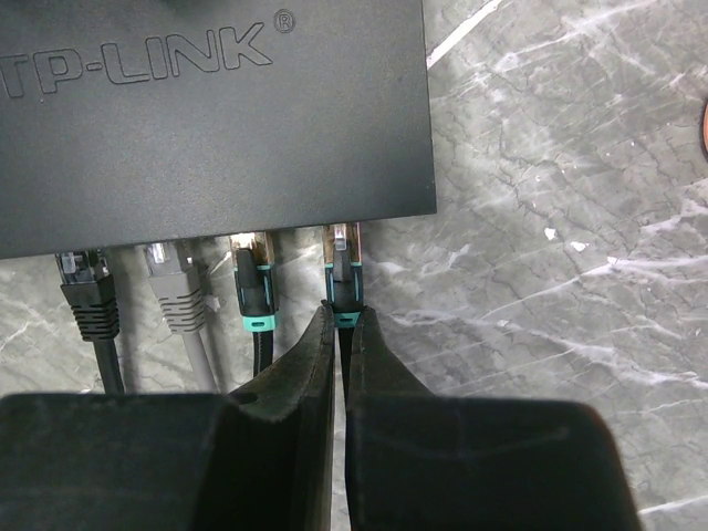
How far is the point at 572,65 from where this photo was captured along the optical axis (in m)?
0.13

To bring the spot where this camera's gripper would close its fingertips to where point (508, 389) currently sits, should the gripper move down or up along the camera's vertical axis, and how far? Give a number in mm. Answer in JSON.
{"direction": "down", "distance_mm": 29}

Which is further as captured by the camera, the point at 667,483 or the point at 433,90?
the point at 667,483

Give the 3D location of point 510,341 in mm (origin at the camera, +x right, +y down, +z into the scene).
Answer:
(54, 28, 158)

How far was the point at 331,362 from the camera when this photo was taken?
0.09 m

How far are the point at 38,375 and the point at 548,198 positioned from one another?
0.20 m

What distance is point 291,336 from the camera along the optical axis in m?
0.16

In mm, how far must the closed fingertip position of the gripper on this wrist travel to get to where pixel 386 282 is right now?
19

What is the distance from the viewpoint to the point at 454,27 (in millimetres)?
132

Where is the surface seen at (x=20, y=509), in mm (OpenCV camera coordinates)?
(-23, 17, 29)

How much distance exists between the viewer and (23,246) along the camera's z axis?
0.400 ft

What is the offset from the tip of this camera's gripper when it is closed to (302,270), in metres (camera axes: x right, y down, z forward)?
(-0.016, -0.016, 0.005)

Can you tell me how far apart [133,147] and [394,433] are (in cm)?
11.2

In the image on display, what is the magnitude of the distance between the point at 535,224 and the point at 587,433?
12.5 cm

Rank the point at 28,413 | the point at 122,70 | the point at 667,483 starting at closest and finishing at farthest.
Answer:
the point at 28,413
the point at 122,70
the point at 667,483

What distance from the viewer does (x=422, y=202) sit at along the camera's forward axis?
0.393 feet

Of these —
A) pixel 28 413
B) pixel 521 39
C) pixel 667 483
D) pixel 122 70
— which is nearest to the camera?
pixel 28 413

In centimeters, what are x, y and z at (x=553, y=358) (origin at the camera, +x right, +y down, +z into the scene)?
(7.0, 3.5, 15.9)

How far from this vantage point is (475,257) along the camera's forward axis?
0.15 meters

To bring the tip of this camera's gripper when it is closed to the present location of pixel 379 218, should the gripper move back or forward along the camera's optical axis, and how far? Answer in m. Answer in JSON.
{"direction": "back", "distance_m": 0.029}

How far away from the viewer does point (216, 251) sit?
153 mm

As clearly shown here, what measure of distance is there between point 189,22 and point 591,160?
0.411ft

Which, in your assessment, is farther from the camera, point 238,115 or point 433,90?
point 433,90

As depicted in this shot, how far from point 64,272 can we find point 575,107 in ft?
0.56

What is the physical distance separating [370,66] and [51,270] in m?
0.14

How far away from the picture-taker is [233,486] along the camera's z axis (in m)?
0.04

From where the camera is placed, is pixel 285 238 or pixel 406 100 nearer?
pixel 406 100
